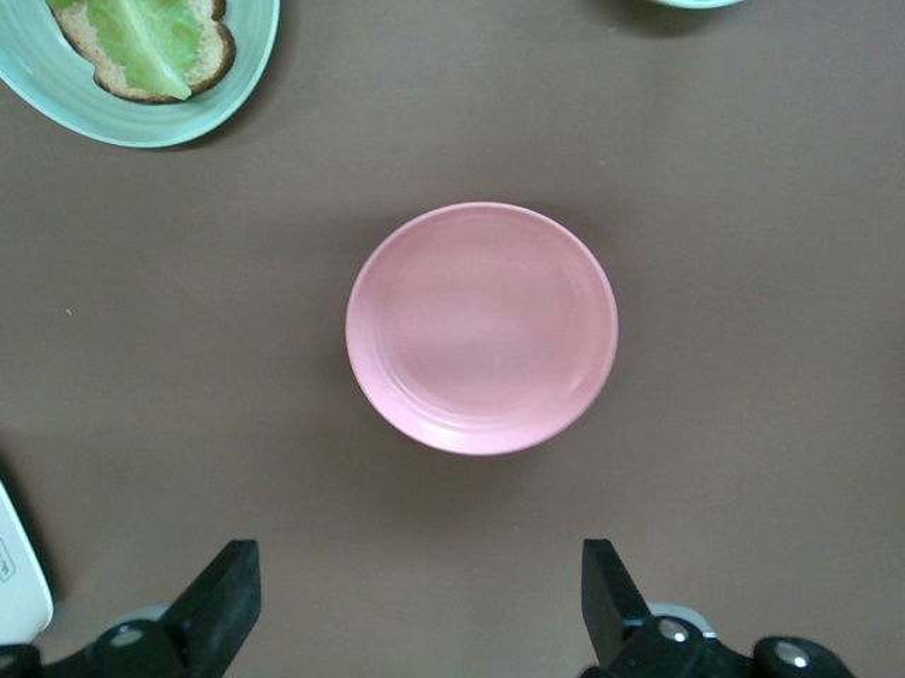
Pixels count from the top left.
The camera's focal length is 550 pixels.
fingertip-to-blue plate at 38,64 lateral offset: 25.9cm left
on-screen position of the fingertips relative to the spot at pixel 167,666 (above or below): above
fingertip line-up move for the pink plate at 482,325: 3.0cm right, then 5.4cm up
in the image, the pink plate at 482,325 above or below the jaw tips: above
